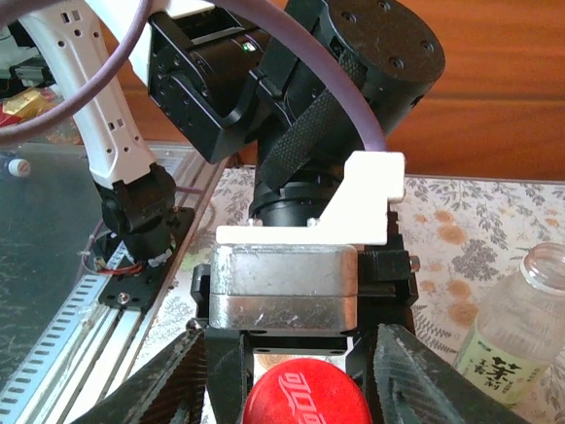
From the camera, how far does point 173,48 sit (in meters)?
0.20

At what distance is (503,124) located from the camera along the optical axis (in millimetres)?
673

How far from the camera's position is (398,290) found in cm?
16.6

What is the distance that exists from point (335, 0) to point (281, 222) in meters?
0.10

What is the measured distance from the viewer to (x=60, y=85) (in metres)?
0.37

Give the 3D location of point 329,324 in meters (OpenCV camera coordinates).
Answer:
(0.012, 0.030, 0.099)

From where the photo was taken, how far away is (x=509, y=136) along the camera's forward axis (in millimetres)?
685

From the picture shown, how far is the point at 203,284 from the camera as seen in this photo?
165mm

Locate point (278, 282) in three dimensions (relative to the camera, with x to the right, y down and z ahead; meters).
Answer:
(-0.001, 0.019, 0.100)

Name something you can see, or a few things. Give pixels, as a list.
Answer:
- clear bottle (521, 323)

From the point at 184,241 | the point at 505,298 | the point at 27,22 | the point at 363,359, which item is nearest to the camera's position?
the point at 363,359

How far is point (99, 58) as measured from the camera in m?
0.37

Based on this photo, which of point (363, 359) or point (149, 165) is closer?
point (363, 359)

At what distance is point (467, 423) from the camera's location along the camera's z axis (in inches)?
2.01

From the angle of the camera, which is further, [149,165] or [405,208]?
[405,208]

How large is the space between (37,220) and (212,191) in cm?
29.2

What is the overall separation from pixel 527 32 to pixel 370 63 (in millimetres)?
597

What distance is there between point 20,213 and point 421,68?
2.305 ft
